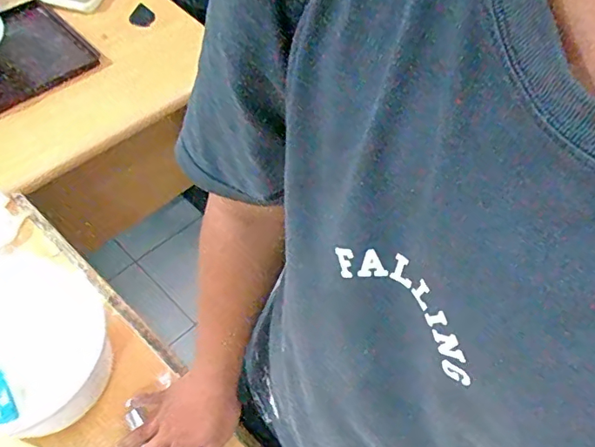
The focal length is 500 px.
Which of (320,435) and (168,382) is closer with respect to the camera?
(320,435)

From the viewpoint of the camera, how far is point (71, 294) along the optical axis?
2.447ft

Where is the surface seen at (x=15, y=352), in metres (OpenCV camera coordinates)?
(-0.384, 0.179, 0.681)

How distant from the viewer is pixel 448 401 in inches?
9.90

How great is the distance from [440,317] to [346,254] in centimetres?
5.8

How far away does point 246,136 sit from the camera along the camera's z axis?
337mm

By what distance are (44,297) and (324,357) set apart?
57.6 centimetres

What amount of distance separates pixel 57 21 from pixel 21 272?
59.0 centimetres

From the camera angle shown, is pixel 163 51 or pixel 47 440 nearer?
pixel 47 440

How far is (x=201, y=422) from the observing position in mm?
582

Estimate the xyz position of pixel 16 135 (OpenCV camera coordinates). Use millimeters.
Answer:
(-518, -156, 966)

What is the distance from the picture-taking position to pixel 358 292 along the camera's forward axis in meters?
0.26

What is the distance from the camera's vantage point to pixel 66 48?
1.10 meters

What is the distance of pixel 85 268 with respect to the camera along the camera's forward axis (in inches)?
30.41

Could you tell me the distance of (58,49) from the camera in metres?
1.08

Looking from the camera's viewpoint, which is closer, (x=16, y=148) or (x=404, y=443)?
(x=404, y=443)

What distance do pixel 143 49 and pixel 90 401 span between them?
0.75 m

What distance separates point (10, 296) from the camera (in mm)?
741

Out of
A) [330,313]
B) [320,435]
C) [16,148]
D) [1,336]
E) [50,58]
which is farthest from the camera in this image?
[50,58]

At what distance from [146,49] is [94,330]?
2.152 feet

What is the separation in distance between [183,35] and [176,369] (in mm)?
781

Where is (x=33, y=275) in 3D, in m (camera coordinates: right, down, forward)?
(-0.396, 0.083, 0.763)

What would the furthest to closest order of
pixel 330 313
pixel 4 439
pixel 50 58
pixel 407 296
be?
pixel 50 58
pixel 4 439
pixel 330 313
pixel 407 296
